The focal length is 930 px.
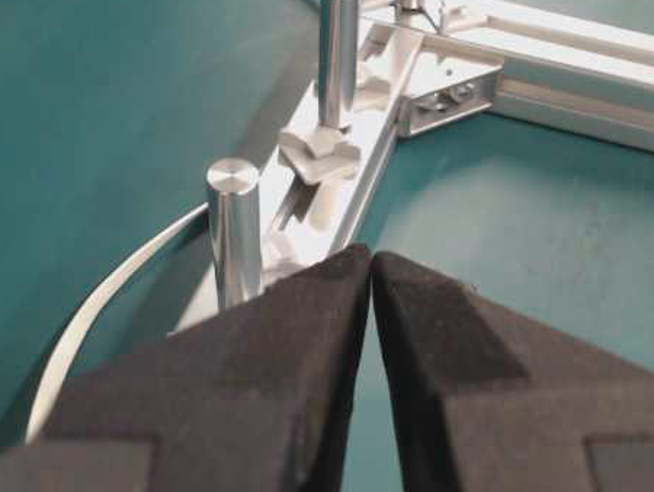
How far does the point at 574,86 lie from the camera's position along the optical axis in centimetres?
32.3

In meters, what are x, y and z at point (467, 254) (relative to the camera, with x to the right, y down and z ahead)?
(0.045, 0.003, 0.296)

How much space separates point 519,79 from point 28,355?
7.49 inches

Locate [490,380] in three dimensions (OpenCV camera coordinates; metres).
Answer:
(0.017, 0.014, 0.096)

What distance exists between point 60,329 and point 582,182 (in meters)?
0.179

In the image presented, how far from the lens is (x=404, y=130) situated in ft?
1.051

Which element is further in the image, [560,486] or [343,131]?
[343,131]

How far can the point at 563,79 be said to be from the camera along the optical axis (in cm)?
32.2

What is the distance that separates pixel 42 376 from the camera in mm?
259

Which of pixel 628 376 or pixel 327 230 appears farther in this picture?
pixel 327 230

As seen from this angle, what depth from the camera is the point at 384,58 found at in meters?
0.314

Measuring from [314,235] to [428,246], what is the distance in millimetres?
48

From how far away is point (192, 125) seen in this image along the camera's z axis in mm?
328

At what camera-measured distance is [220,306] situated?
0.772ft

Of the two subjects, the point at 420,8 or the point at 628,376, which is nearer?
the point at 628,376

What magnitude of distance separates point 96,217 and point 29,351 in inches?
2.07

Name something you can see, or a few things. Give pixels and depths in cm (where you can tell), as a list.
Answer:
- post [234,229]: 21.2 cm
- white cable [108,286]

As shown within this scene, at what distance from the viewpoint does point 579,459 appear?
3.55 inches
